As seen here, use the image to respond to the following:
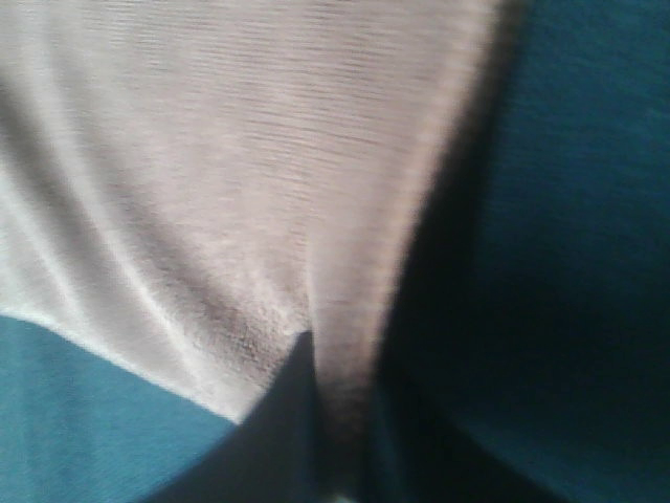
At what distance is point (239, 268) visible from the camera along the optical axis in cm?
13.7

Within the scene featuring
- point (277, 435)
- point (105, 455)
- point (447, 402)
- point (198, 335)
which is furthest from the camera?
point (105, 455)

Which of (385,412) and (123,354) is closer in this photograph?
(385,412)

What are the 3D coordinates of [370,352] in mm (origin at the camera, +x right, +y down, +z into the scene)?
(7, 23, 103)

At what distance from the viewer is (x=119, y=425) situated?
16.9 centimetres

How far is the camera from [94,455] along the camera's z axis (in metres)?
0.181

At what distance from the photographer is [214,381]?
141 mm

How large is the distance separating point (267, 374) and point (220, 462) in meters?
0.063

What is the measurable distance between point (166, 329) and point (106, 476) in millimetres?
72

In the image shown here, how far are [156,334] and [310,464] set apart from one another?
0.298 feet

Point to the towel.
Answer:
[210,157]

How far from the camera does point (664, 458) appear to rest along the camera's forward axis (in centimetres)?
8.9

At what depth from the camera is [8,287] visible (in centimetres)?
18.0

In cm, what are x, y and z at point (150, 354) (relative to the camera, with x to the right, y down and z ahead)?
(-5.4, 3.5, 15.3)

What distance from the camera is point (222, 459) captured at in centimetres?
7.0

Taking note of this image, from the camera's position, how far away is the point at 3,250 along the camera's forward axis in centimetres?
17.7

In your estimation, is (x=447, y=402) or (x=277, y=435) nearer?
(x=277, y=435)

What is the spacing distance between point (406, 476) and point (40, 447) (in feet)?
0.618
